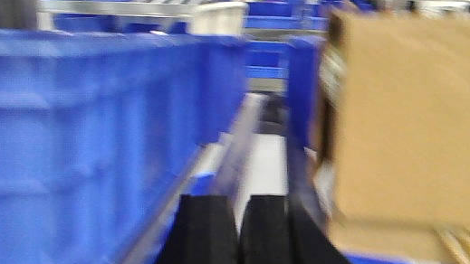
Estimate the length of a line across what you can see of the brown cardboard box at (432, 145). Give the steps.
Actual size ≈ 14.9 cm
Endpoints: (431, 223), (434, 18)
Size in the image = √((434 − 431)² + (223 − 18)²) = 205 px
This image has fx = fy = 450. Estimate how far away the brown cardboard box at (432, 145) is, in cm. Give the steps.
Depth = focal length × actual size ÷ size in the image = 450 × 14.9 ÷ 205 = 32.7 cm
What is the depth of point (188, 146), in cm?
58.9
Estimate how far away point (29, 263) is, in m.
0.26
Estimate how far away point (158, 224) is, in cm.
42.2
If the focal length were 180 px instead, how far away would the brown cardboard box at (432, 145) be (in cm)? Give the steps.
Depth = focal length × actual size ÷ size in the image = 180 × 14.9 ÷ 205 = 13.1 cm
